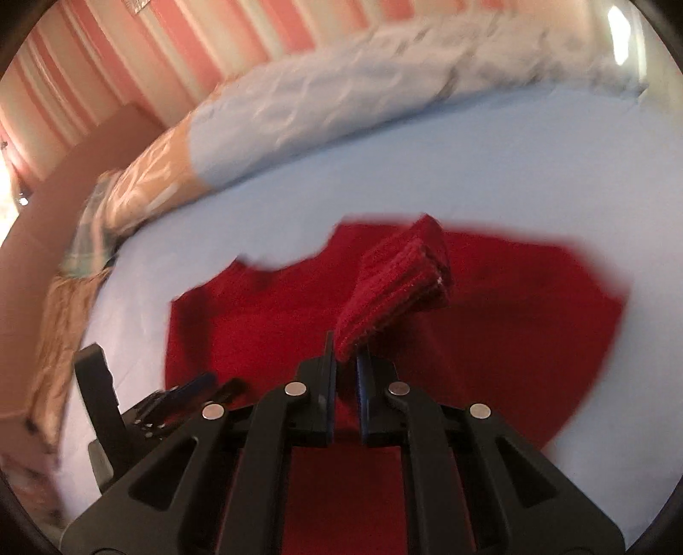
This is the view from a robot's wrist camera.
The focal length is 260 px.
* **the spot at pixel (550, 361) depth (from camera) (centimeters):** 15
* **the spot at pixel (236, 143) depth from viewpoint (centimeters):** 46
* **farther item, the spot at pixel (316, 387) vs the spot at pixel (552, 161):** spot at pixel (552, 161)
